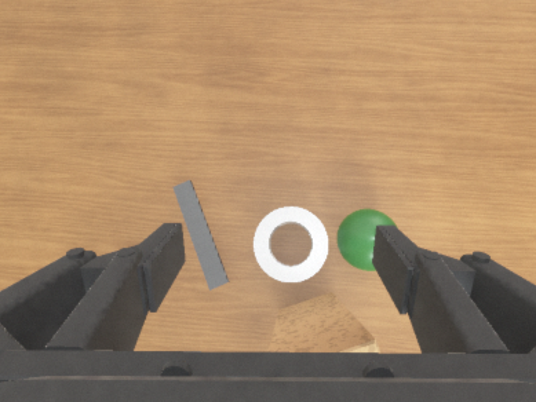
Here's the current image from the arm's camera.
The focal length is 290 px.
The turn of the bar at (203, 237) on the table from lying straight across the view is 67°.
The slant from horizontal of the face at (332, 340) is 90°.
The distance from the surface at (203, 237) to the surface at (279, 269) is 0.07 metres.
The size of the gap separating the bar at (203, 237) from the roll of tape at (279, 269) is 0.03 metres.
